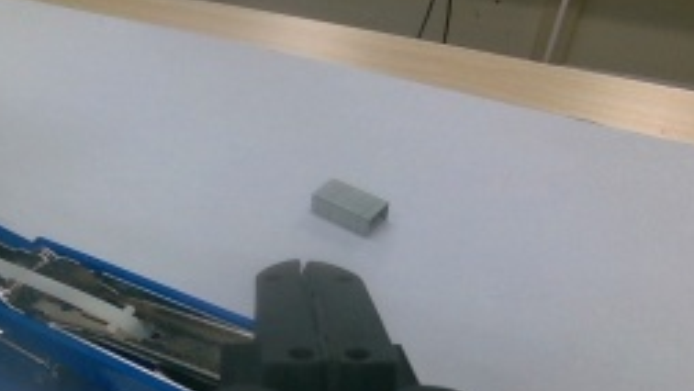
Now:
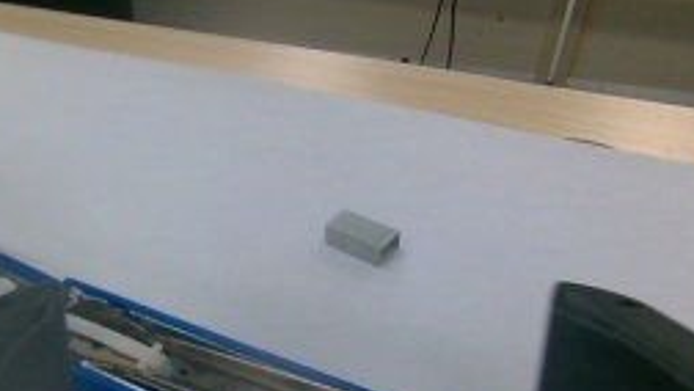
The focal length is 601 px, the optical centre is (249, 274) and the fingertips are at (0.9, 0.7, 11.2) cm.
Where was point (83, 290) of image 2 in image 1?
[54, 250]
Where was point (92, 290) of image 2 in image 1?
[63, 250]
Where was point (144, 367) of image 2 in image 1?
[115, 330]
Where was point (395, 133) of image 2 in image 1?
[388, 103]
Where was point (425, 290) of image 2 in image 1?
[413, 263]
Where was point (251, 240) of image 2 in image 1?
[235, 207]
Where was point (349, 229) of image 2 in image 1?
[336, 199]
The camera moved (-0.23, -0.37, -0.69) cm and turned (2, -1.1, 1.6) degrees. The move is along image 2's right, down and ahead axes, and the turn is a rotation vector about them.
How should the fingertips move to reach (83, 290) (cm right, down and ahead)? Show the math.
Same point in image 1: (54, 250)
Lens distortion: small
With the camera's turn undone = (54, 250) rotated by (-2, 1.1, -1.6) degrees = (66, 276)
Shift in x = 66 - 83 = -17 px
Pixels from centre = 66 - 249 = -183 px
Depth = (focal length * move right - pixels from centre * move ahead) / shift = (601 * (-0.23) - (-183) * (-0.69)) / (-17) = (-138.23 - 126.27) / (-17) = -264.5 / (-17) = 15.6 cm
Right of the camera = (x - centre x) * depth / focal length = (83 - 249) * 15.6 / 601 = -4.3 cm
Down from the camera = (y - centre y) * depth / focal length = (290 - 274) * 15.6 / 601 = 0.4 cm
Offset = (right, down, depth) - fingertips = (-4.3, 0.4, 15.6) - (0.9, 0.7, 11.2) = (-5.2, -0.3, 4.4) cm
Between the fingers? no
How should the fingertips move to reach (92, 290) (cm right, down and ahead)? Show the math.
Same point in image 1: (63, 250)
Lens distortion: small
With the camera's turn undone = (63, 250) rotated by (-2, 1.1, -1.6) degrees = (75, 276)
Shift in x = 75 - 92 = -17 px
Pixels from centre = 75 - 249 = -174 px
Depth = (focal length * move right - pixels from centre * move ahead) / shift = (601 * (-0.23) - (-174) * (-0.69)) / (-17) = (-138.23 - 120.06) / (-17) = -258.29 / (-17) = 15.2 cm
Right of the camera = (x - centre x) * depth / focal length = (92 - 249) * 15.2 / 601 = -4.0 cm
Down from the camera = (y - centre y) * depth / focal length = (290 - 274) * 15.2 / 601 = 0.4 cm
Offset = (right, down, depth) - fingertips = (-4.0, 0.4, 15.2) - (0.9, 0.7, 11.2) = (-4.9, -0.3, 4.0) cm
Between the fingers? no
